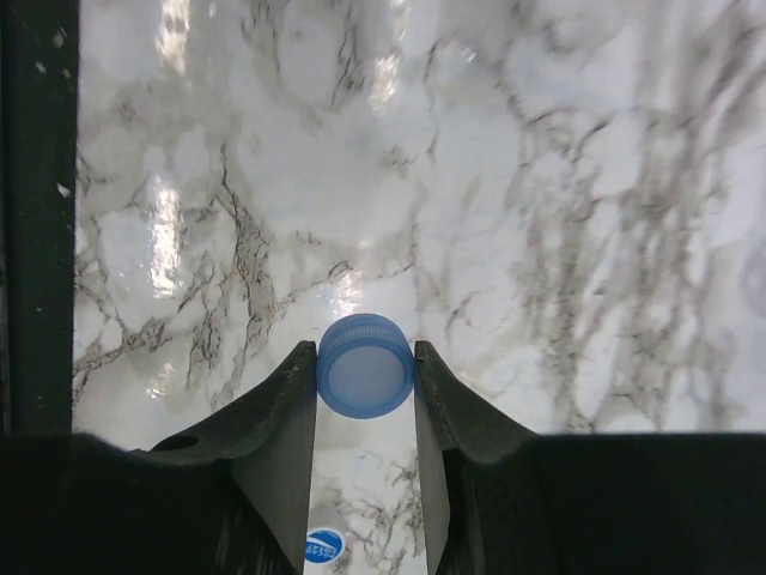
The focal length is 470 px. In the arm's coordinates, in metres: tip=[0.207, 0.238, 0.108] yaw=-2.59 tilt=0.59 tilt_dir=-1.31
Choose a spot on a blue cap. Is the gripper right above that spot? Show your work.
Blue cap: at (365, 362)
Going straight down, the gripper lands at: (367, 352)
Error right in the image ≈ -0.002 m
Error up in the image ≈ 0.002 m
Image right, in the arm's axes = (cos(yaw), sin(yaw)) = (cos(-2.59), sin(-2.59)) = (-0.852, -0.524)
Image up, in the arm's axes = (-sin(yaw), cos(yaw)) = (0.524, -0.852)
Move = error right × image right + error up × image up = -0.002 × (-0.852, -0.524) + 0.002 × (0.524, -0.852) = (0.003, -0.001) m
Target = tip + move = (0.207, 0.238) + (0.003, -0.001) = (0.210, 0.237) m
Distance to move = √(0.003² + (-0.001)²) = 0.003 m
Lined up (within 0.02 m)? 0.003 < 0.02, so yes
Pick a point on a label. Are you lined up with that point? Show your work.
Label: at (323, 542)
Going straight down, the gripper lands at: (367, 352)
Error right in the image ≈ -0.017 m
Error up in the image ≈ -0.163 m
Image right, in the arm's axes = (cos(yaw), sin(yaw)) = (cos(-2.59), sin(-2.59)) = (-0.852, -0.524)
Image up, in the arm's axes = (-sin(yaw), cos(yaw)) = (0.524, -0.852)
Move = error right × image right + error up × image up = -0.017 × (-0.852, -0.524) + (-0.163) × (0.524, -0.852) = (-0.071, 0.148) m
Target = tip + move = (0.207, 0.238) + (-0.071, 0.148) = (0.136, 0.386) m
Distance to move = √((-0.071)² + 0.148²) = 0.164 m
Lined up (within 0.02 m)? 0.164 ≥ 0.02, so no
